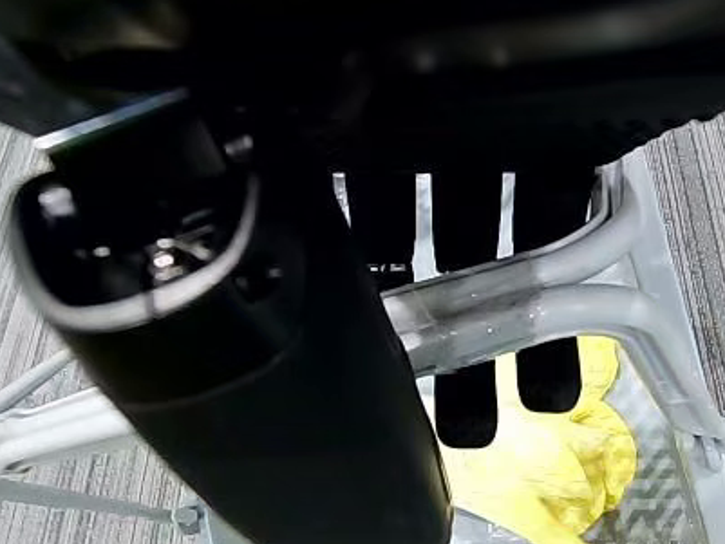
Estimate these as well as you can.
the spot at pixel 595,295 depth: 9.7 cm.
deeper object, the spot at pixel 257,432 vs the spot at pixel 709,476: The spot at pixel 709,476.
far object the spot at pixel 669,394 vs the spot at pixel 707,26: The spot at pixel 669,394.
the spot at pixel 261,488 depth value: 6.7 cm.
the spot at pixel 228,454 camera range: 6.4 cm.
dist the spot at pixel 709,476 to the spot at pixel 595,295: 13.8 cm.
